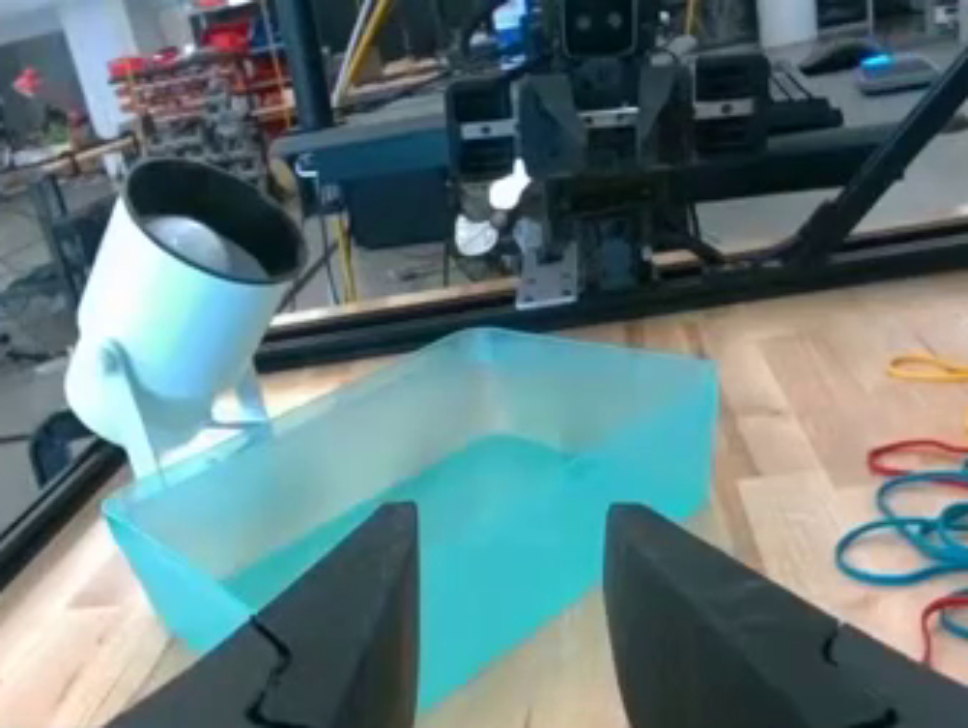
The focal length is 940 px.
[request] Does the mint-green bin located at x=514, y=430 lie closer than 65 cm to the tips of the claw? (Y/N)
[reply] Y.
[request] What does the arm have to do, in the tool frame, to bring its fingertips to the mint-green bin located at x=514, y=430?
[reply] 3.0 cm right, 12.4 cm down, 32.7 cm forward.
